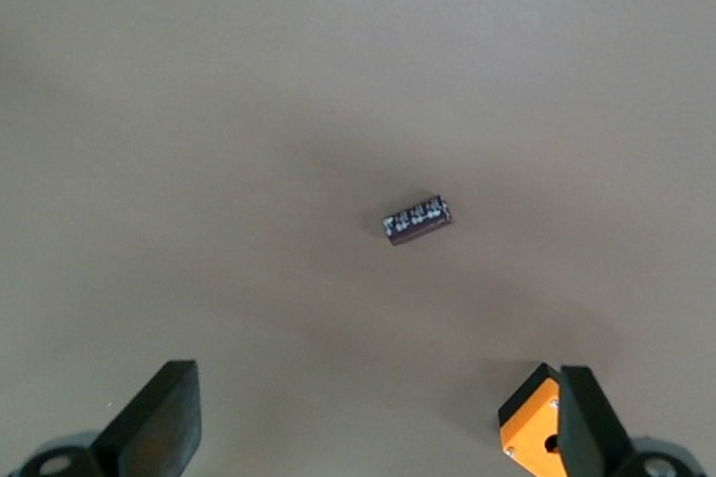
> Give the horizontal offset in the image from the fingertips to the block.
0.9cm right
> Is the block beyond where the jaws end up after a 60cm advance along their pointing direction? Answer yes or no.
no
